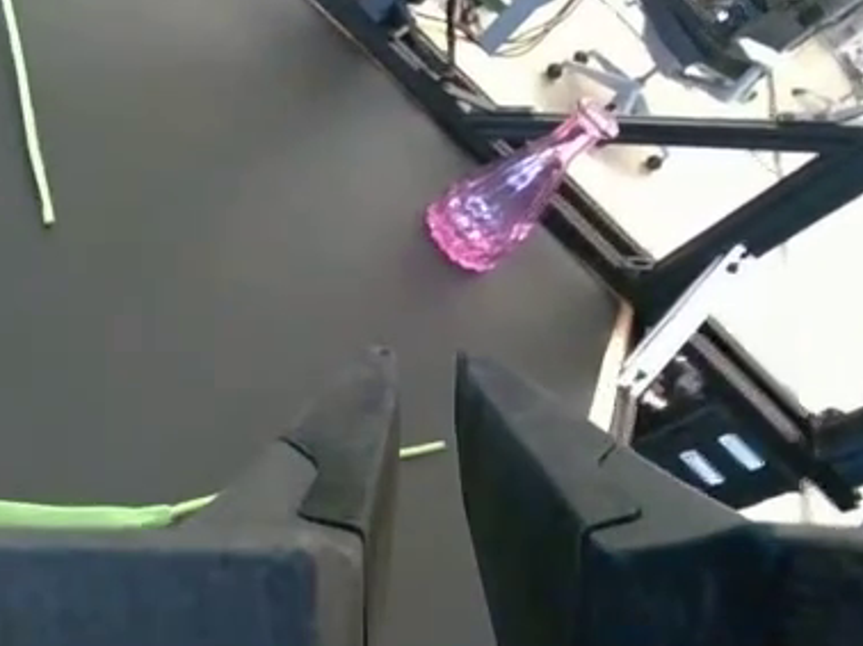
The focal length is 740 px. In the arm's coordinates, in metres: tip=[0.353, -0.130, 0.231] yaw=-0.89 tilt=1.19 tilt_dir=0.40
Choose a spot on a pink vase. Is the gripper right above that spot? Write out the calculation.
Pink vase: at (494, 213)
Going straight down, the gripper lands: below the picture
Error right in the picture: about 0.220 m
Error up in the picture: about 0.322 m
Picture right, in the arm's axes = (cos(yaw), sin(yaw)) = (cos(-0.89), sin(-0.89)) = (0.629, -0.777)
Picture up, in the arm's axes = (-sin(yaw), cos(yaw)) = (0.777, 0.629)
Move = error right * picture right + error up * picture up = 0.220 * (0.629, -0.777) + 0.322 * (0.777, 0.629) = (0.389, 0.032) m
New position = tip + move = (0.353, -0.130) + (0.389, 0.032) = (0.742, -0.098) m
Distance to move = sqrt(0.389^2 + 0.032^2) = 0.390 m
Lined up (within 0.02 m)? 0.390 >= 0.02, so no
